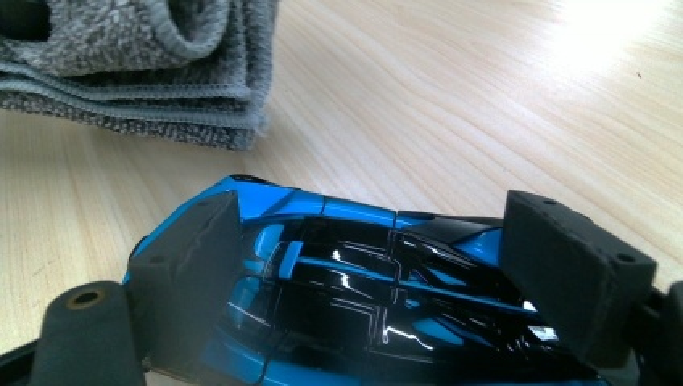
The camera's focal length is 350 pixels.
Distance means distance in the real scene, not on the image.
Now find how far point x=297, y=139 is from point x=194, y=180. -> approx. 5.2 cm
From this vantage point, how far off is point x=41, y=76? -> approx. 12.3 cm
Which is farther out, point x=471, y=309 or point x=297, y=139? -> point x=297, y=139
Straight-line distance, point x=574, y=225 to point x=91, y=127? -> approx. 22.5 cm
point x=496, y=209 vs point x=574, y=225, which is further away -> point x=496, y=209
